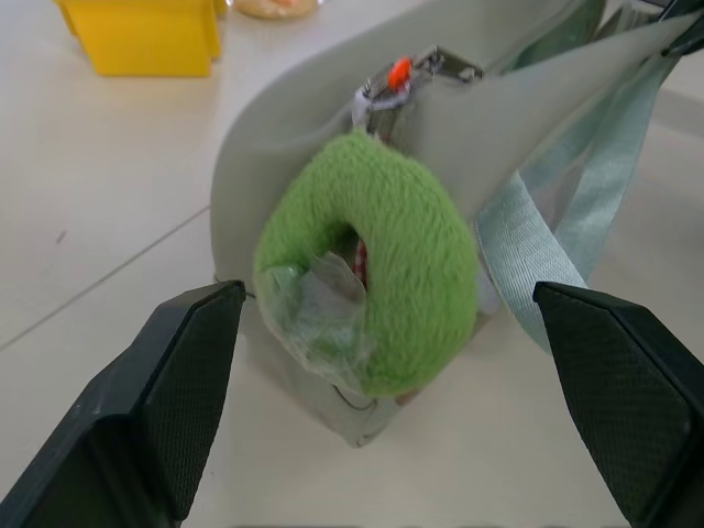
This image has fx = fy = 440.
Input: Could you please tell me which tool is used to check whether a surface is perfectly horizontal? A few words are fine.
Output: A spirit level
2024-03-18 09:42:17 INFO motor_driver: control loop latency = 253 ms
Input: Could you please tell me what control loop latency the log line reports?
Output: The log line reports a control loop latency of 253 ms.
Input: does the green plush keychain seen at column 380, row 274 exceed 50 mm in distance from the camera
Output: Yes
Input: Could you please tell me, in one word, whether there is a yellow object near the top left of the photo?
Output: Yes
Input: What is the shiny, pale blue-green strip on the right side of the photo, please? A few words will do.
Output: A satin-like ribbon or strap
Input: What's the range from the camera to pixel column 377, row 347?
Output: 91 mm
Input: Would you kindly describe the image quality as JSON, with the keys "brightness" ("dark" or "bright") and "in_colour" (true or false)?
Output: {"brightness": "bright", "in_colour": true}
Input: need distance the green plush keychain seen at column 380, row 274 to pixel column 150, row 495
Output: 55 mm
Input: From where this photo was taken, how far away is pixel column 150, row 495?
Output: 65 mm
